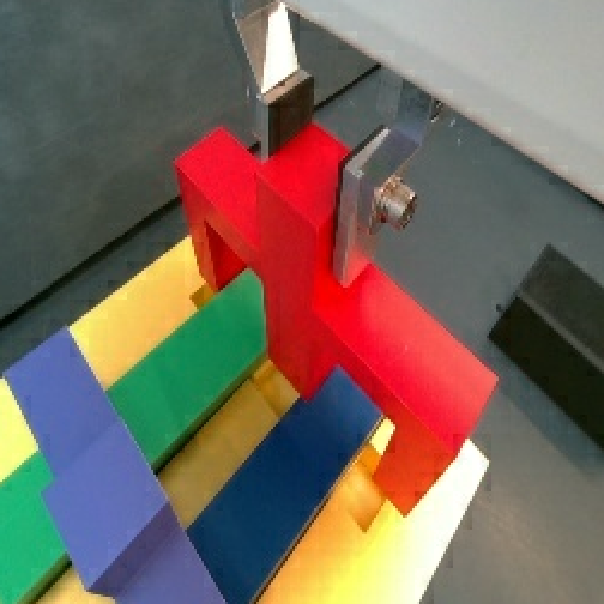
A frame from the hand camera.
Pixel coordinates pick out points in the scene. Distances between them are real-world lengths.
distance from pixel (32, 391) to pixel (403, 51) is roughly 0.192 m
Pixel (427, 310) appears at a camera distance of 0.347 m.
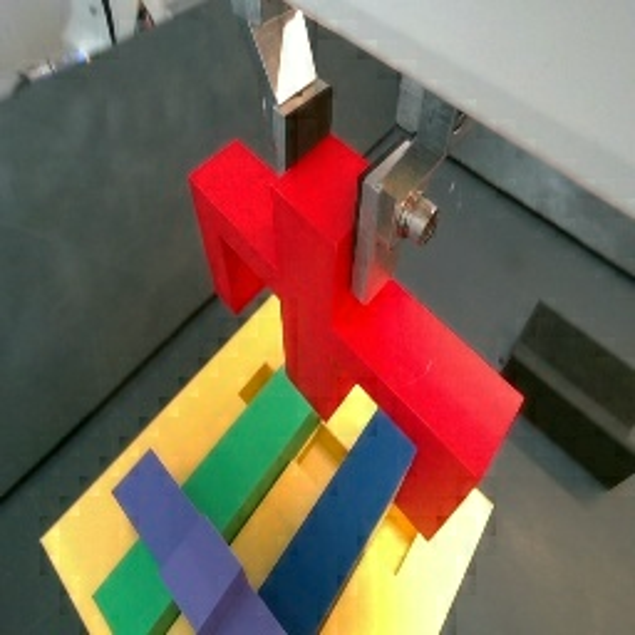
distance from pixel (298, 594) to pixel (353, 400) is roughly 0.126 m
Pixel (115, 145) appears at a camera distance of 0.366 m.
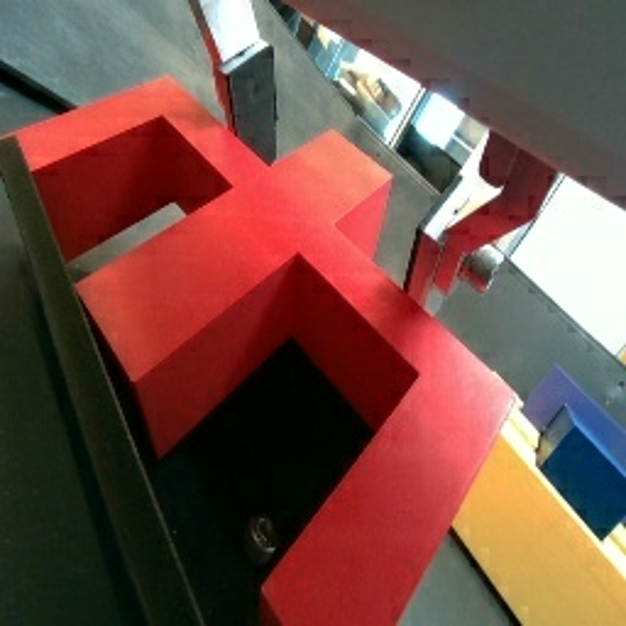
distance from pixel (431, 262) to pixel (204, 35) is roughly 0.100 m
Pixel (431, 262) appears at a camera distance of 0.109 m.
